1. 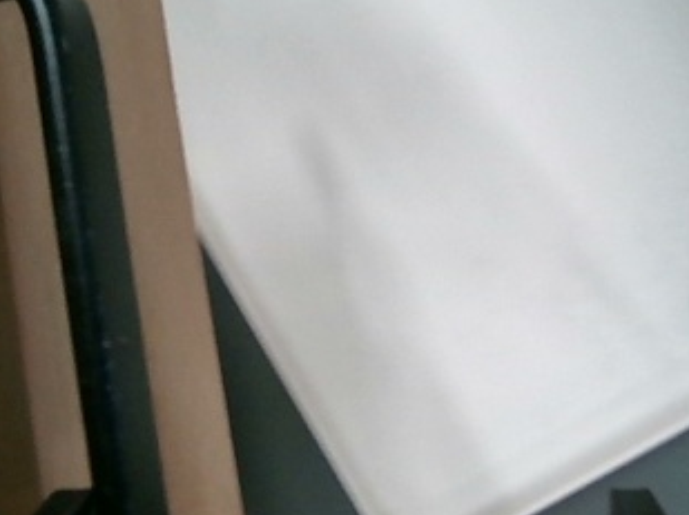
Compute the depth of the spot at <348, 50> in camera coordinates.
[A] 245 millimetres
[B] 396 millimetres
[B]
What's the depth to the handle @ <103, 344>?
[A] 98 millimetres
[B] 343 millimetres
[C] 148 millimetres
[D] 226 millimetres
[C]
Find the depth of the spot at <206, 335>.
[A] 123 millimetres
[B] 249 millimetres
[B]
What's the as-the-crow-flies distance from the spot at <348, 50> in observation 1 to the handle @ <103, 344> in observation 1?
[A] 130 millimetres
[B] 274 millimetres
[B]
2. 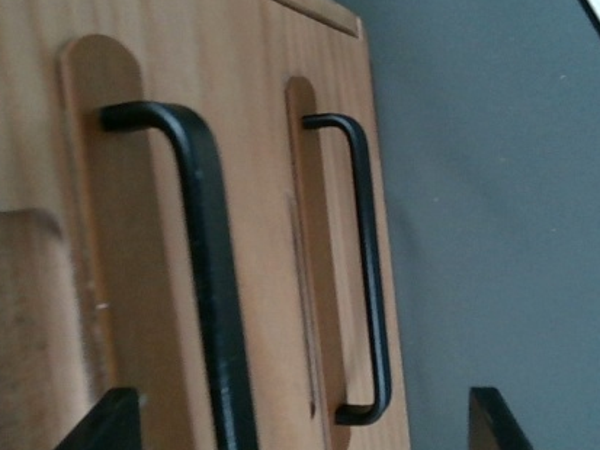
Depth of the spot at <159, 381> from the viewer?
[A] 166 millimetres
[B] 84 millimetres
[A]
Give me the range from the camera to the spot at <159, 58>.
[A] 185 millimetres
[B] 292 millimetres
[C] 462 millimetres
[A]
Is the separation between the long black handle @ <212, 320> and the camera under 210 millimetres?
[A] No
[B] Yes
[B]
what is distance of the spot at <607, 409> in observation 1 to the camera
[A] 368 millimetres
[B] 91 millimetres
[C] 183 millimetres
[A]
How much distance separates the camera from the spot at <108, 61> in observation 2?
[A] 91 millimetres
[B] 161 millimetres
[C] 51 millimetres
[B]
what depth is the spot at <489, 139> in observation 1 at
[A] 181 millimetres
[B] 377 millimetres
[B]
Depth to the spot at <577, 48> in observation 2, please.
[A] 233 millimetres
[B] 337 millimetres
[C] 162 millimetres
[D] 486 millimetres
[B]
